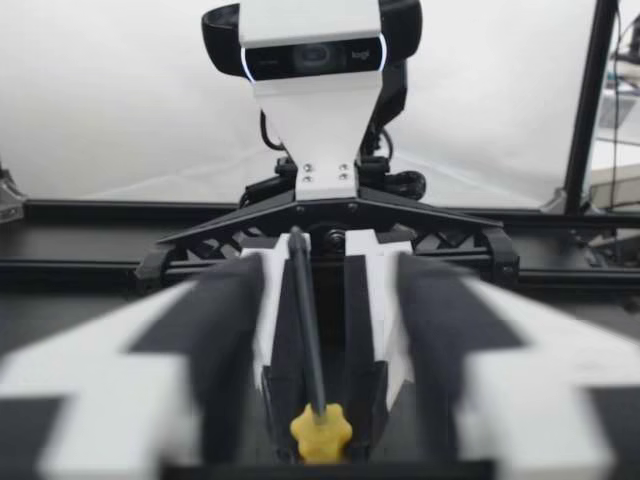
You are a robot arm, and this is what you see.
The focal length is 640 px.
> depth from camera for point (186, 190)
About 89.2 centimeters
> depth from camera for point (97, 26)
About 76.8 centimeters
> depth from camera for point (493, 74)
About 81.3 centimeters
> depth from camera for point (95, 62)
About 78.7 centimeters
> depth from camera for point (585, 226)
About 79.7 centimeters
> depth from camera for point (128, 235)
About 74.8 centimeters
